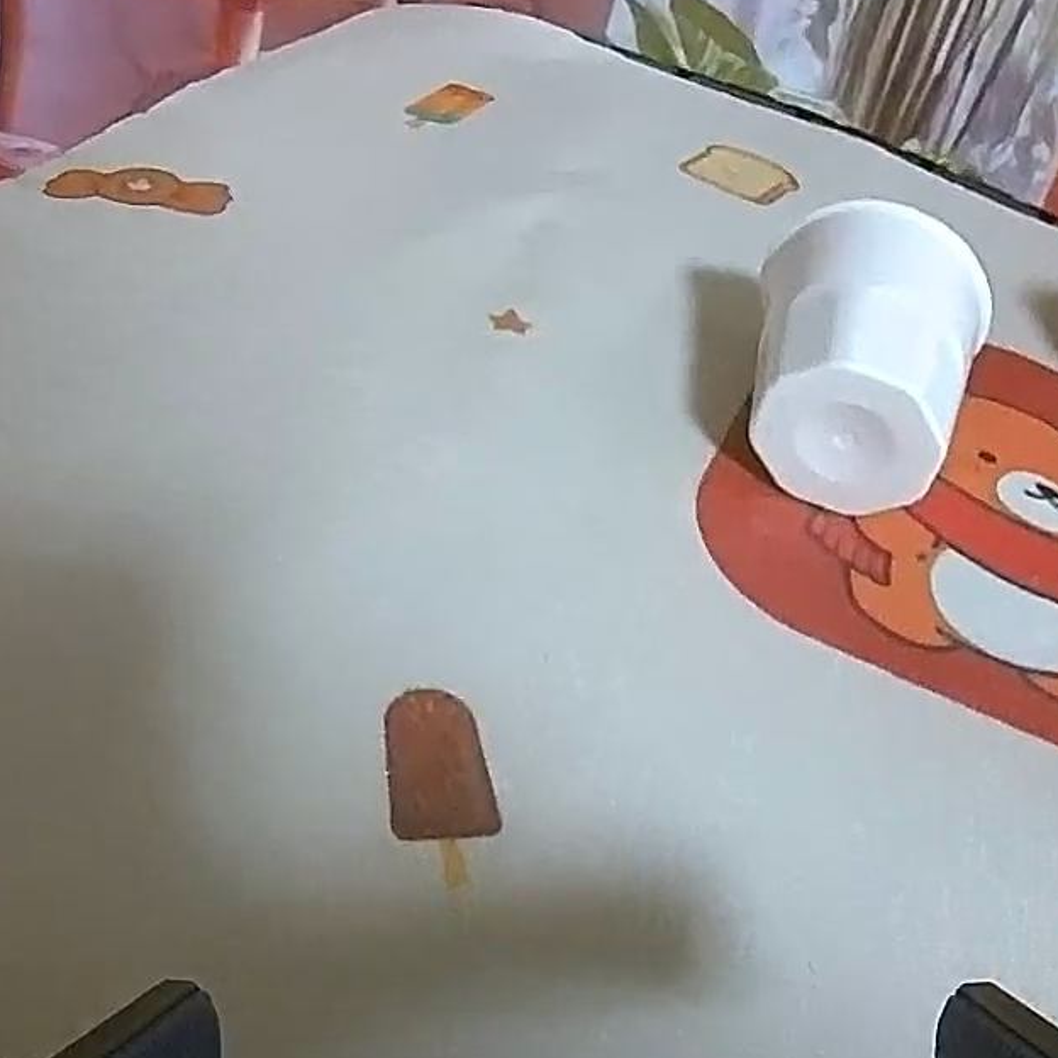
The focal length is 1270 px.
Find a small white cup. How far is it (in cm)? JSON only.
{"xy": [870, 297], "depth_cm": 29.7}
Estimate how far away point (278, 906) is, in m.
0.213
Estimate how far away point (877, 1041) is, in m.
0.220
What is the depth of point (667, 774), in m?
0.251
